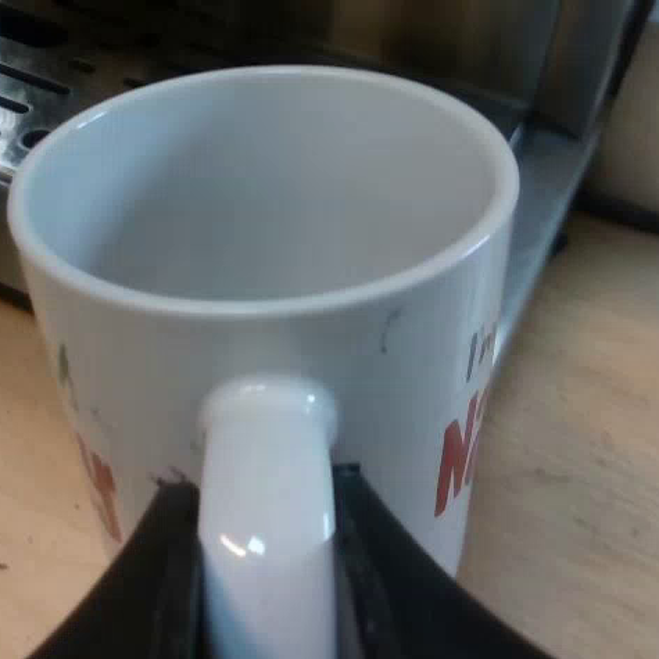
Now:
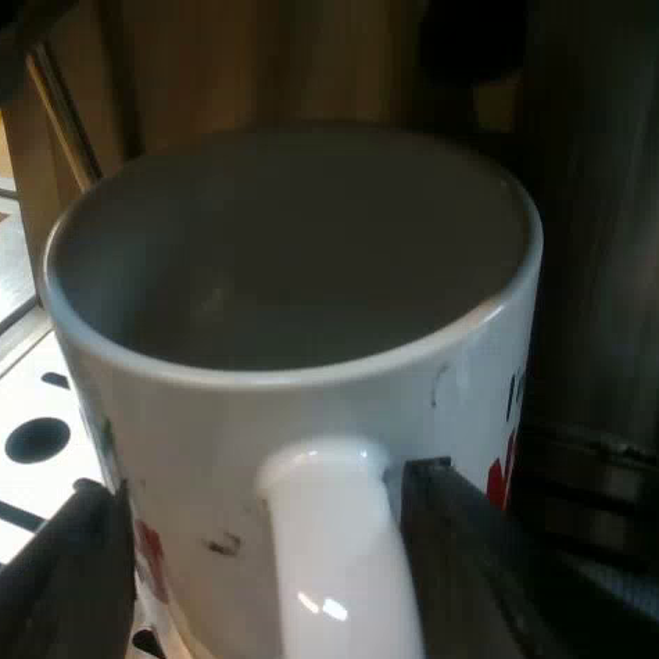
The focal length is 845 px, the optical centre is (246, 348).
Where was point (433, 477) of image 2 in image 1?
on the gripper
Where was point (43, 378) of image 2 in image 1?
out of view
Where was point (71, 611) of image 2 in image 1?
on the gripper
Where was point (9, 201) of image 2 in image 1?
out of view
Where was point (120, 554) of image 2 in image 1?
on the gripper
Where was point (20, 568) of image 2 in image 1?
on the gripper
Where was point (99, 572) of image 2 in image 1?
on the gripper
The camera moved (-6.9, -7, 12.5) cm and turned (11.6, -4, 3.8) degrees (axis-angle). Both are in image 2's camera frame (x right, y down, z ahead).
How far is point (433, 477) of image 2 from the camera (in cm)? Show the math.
In image 1: it moves with the camera, so can't triangulate
Estimated depth ≈ 10.5 cm
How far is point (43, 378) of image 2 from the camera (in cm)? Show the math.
In image 1: out of view, so can't triangulate
Estimated depth ≈ 27.5 cm
